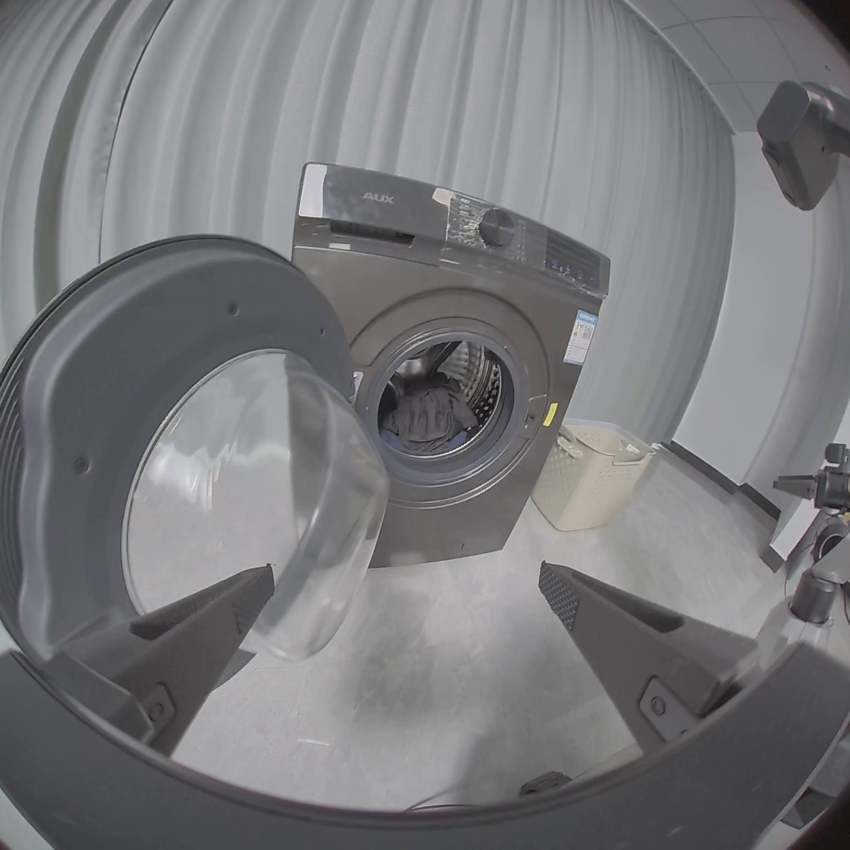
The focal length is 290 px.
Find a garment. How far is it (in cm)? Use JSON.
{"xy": [431, 411], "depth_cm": 68.1}
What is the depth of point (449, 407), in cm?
70.9
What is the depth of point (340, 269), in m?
0.376
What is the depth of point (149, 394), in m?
0.124
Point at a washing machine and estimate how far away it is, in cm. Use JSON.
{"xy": [439, 281], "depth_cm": 41.4}
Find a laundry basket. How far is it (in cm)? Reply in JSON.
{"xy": [594, 467], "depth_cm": 80.3}
